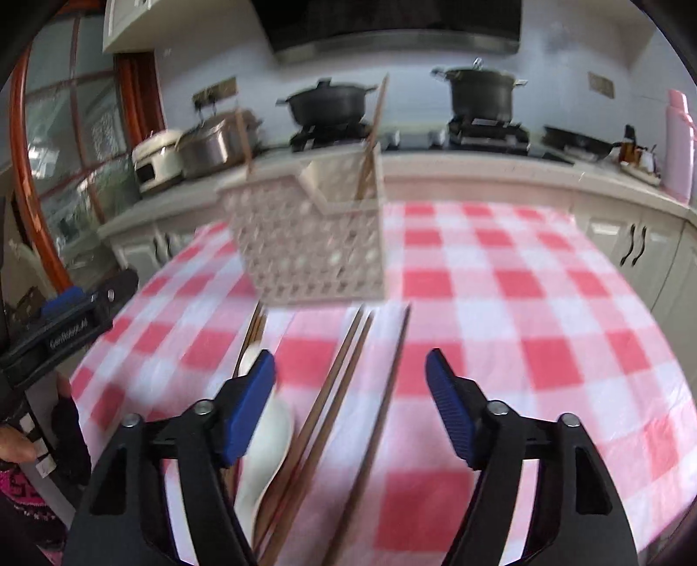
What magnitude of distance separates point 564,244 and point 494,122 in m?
0.44

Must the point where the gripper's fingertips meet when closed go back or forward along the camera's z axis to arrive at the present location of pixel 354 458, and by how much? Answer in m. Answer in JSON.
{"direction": "forward", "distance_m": 0.025}

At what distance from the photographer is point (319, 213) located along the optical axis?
221mm

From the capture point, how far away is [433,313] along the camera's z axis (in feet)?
0.84

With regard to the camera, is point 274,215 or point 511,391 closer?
point 511,391

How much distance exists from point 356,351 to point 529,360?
0.16 metres

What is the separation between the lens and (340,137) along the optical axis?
2.149ft

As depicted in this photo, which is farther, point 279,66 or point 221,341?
point 279,66

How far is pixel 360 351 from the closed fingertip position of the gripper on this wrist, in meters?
0.10

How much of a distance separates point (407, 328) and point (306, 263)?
0.11m

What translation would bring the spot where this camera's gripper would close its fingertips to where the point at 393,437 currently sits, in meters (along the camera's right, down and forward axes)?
(0.029, 0.066, 0.034)

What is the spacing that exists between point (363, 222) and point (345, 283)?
2.65 inches

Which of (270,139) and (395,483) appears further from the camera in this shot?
(270,139)

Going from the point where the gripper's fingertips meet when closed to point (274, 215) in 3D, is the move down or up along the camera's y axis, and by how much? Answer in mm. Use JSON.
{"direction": "up", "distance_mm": 100}

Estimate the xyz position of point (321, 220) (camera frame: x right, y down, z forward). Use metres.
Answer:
(-0.025, -0.058, 0.226)

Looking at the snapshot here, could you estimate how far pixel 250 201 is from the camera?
0.712 feet

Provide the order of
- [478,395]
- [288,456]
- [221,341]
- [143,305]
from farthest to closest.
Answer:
[143,305] → [221,341] → [288,456] → [478,395]

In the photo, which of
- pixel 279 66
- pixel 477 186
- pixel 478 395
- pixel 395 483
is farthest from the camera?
pixel 279 66

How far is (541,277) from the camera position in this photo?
0.895 ft

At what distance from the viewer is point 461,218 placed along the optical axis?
0.43 m

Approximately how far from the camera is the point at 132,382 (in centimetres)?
22.1

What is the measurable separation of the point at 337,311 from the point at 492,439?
22.5cm

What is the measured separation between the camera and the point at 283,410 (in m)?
0.18

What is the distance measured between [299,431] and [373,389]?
0.07 m

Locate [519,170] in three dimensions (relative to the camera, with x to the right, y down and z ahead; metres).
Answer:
(0.329, -0.228, 0.409)

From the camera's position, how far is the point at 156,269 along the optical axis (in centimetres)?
77.0

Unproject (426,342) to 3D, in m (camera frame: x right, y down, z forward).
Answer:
(0.067, 0.048, 0.228)
